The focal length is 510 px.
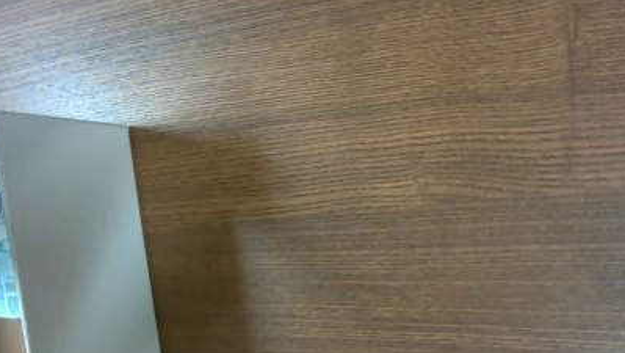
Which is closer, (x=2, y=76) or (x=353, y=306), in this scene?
(x=353, y=306)

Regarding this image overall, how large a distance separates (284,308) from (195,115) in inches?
4.89

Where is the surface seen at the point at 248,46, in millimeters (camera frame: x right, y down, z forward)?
(-36, -73, 292)

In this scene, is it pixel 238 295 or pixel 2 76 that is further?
pixel 2 76

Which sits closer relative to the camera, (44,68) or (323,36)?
(323,36)

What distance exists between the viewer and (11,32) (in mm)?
331

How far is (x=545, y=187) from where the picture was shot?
0.255 meters

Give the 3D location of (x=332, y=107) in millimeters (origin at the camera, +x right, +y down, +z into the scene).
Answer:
(11, -37, 281)

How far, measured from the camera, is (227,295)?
0.298 m

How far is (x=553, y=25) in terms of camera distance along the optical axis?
25.3 centimetres

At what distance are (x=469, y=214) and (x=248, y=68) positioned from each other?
0.145 meters

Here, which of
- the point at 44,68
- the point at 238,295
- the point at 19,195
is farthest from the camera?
the point at 44,68

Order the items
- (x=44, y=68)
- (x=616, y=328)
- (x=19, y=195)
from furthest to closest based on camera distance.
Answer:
(x=44, y=68) → (x=616, y=328) → (x=19, y=195)

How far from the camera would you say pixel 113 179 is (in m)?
0.286

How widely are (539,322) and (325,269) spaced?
0.375 feet

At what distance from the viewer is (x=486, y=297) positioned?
0.861 ft

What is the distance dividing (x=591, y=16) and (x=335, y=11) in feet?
0.408

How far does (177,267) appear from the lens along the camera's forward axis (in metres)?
0.305

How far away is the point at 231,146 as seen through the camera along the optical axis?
29.6 centimetres

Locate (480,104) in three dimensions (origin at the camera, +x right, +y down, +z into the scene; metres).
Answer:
(0.085, -0.036, 0.262)

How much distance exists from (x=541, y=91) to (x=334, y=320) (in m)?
0.161

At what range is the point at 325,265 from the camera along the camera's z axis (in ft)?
0.928

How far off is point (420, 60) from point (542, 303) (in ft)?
0.456
